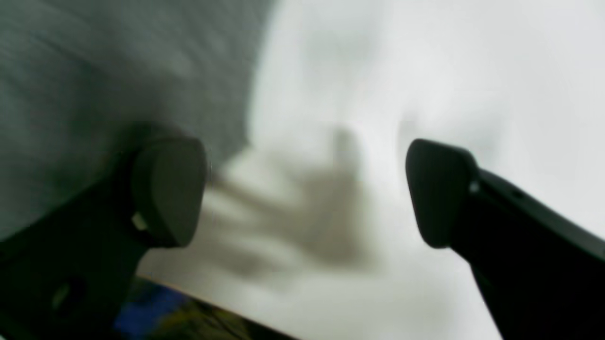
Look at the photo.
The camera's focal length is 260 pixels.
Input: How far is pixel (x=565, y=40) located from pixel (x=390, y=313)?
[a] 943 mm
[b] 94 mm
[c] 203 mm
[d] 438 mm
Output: [c]
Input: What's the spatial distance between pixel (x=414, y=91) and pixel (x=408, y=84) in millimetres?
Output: 6 mm.
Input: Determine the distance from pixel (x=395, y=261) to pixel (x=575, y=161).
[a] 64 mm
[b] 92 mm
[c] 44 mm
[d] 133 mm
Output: [d]
